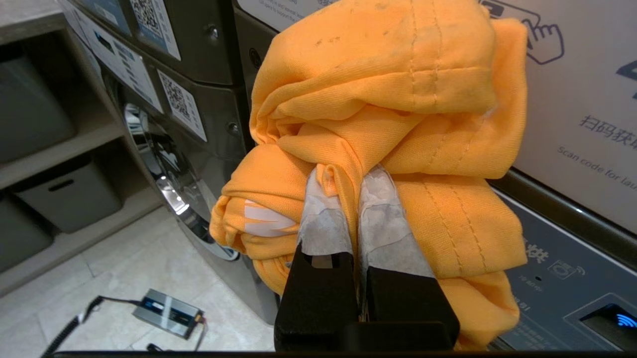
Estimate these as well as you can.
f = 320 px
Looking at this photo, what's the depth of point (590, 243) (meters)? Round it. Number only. 0.13
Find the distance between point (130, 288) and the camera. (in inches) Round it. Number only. 48
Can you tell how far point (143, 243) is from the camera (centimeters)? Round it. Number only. 135
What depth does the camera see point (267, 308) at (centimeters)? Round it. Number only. 102
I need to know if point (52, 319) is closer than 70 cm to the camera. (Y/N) N
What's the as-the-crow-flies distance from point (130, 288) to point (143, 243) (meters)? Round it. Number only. 0.19
